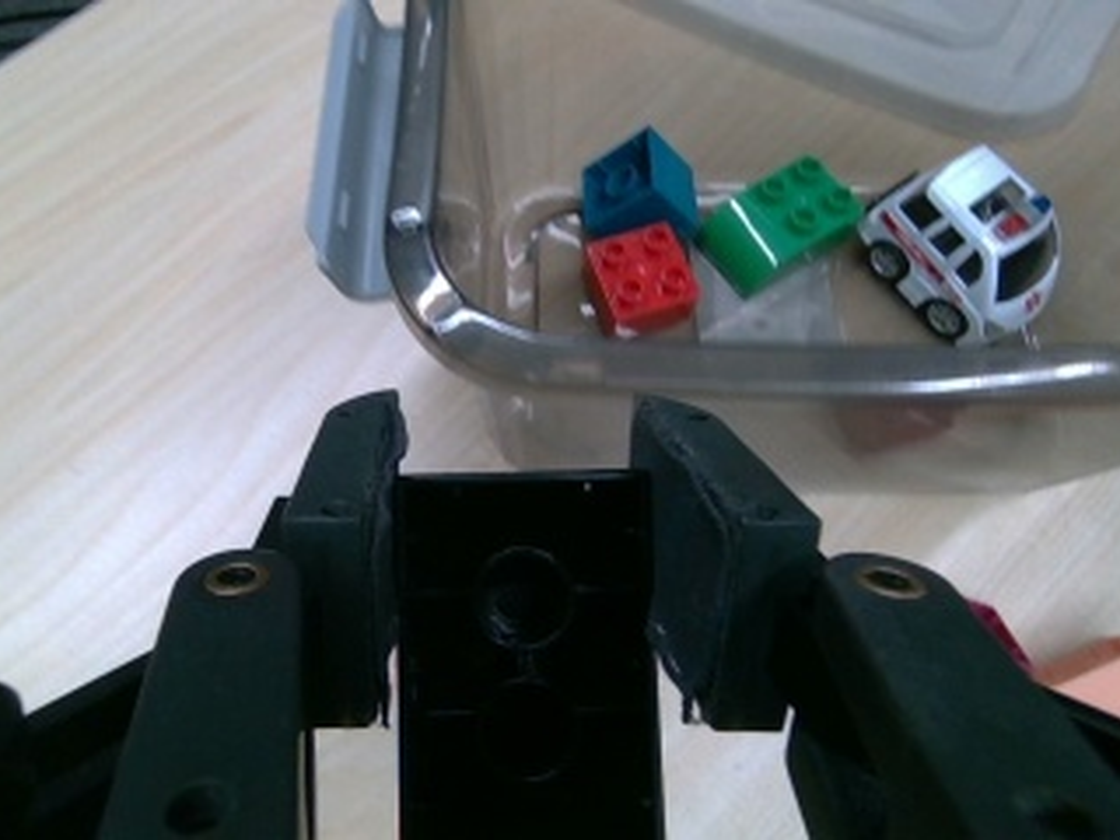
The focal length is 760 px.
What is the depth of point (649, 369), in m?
0.140
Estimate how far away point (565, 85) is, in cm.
33.3
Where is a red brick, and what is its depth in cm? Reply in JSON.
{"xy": [645, 278], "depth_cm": 26.9}
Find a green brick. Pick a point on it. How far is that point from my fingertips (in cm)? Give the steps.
Where the fingertips would meet: at (515, 471), depth ~ 11.4 cm
Green brick: at (782, 218), depth ~ 27.3 cm
Forward = object depth - fingertip depth = 27.3 - 11.4 = 15.9 cm
Right of the fingertips ~ 11.0 cm
Down from the fingertips ~ -8.0 cm
Distance = sqrt(forward**2 + right**2 + down**2) = sqrt(15.9**2 + 11.0**2 + (-8.0)**2) = 20.9 cm
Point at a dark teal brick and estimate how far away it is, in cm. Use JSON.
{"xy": [638, 180], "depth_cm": 28.0}
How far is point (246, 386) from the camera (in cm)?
28.9
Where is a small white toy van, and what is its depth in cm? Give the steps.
Location: (974, 236)
Edge pixels: (908, 182), (1039, 313)
Span in pixels = sqrt((1039 - 908)**2 + (313 - 182)**2) = 185 px
Actual span ~ 6.3 cm
Distance from the camera = focal length * actual span / span in pixels = 760 * 6.3 / 185 = 25.9 cm
